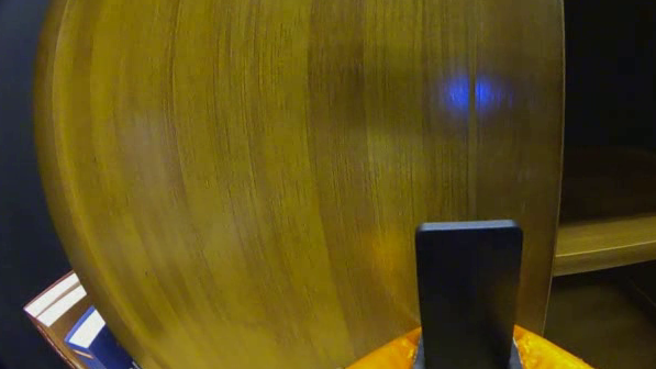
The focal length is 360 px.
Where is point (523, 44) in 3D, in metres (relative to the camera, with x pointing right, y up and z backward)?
(0.061, 0.055, -0.096)

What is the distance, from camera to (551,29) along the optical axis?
9.1cm

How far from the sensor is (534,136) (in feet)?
0.34

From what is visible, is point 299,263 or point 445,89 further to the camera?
point 299,263

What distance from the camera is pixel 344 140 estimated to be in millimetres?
123

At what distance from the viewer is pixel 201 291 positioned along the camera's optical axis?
0.541 ft

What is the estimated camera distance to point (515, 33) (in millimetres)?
95

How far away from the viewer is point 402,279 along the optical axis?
0.13 meters

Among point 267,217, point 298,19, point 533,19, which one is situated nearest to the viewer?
point 533,19

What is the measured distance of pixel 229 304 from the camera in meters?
0.16

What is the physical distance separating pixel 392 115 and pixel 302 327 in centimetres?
11.6

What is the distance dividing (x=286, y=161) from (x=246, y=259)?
0.05m

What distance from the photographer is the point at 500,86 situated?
4.03 inches

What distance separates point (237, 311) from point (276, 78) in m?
0.12

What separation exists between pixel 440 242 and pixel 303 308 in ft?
0.28

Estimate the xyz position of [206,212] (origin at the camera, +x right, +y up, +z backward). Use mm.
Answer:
(-55, -13, -147)

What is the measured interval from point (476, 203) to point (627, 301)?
1.533 feet

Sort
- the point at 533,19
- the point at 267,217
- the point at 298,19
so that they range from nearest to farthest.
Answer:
the point at 533,19 < the point at 298,19 < the point at 267,217

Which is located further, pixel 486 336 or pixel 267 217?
pixel 267 217

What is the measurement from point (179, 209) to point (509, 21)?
157 millimetres

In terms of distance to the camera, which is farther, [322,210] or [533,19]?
[322,210]

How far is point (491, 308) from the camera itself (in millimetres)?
96

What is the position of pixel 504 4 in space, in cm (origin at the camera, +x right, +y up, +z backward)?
(5.3, 7.0, -9.3)
